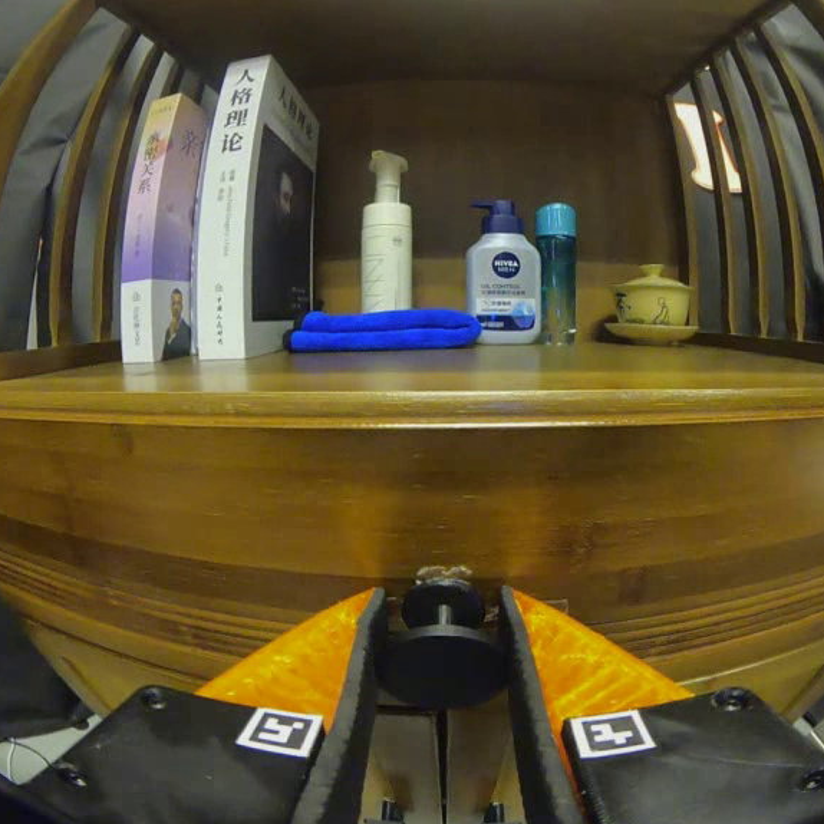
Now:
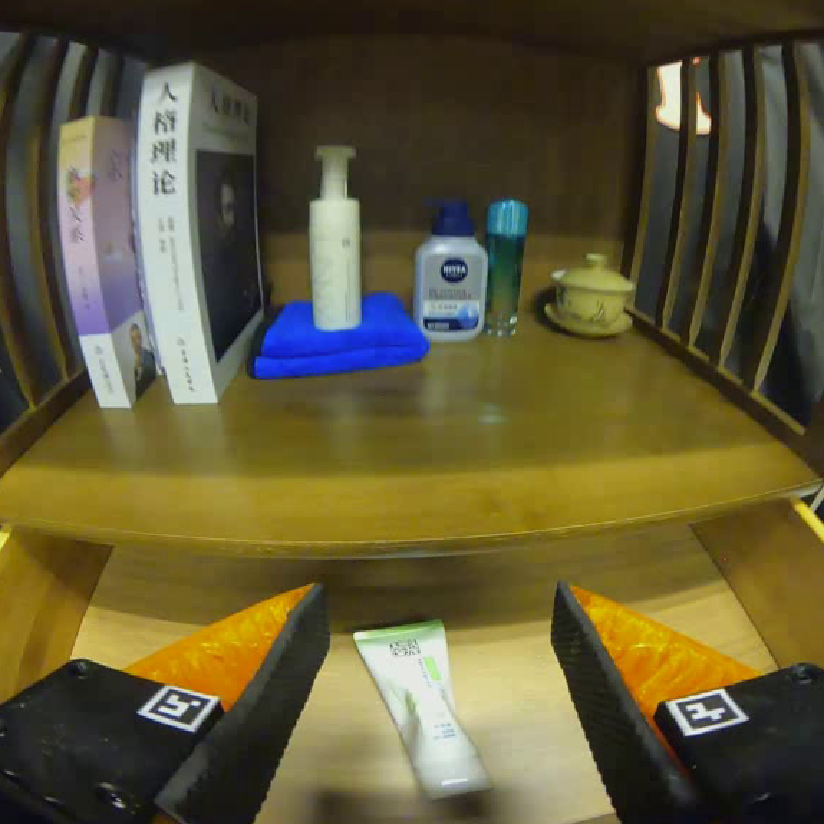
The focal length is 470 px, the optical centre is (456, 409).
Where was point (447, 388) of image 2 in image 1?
[500, 355]
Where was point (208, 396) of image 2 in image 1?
[236, 352]
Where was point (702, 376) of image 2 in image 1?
[780, 354]
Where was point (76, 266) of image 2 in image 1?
[137, 215]
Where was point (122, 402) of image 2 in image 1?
[147, 357]
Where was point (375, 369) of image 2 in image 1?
[422, 349]
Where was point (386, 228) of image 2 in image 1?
[439, 256]
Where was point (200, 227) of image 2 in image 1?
[257, 190]
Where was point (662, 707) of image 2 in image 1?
on the gripper
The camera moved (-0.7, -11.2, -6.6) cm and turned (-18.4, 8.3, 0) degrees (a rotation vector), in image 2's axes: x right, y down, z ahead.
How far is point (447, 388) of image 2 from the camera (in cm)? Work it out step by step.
Same point in image 1: (500, 355)
Lens distortion: too large to triangulate
Depth by eye ≈ 33.3 cm
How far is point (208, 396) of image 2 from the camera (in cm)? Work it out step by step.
Same point in image 1: (236, 352)
Lens distortion: too large to triangulate
Depth by eye ≈ 29.1 cm
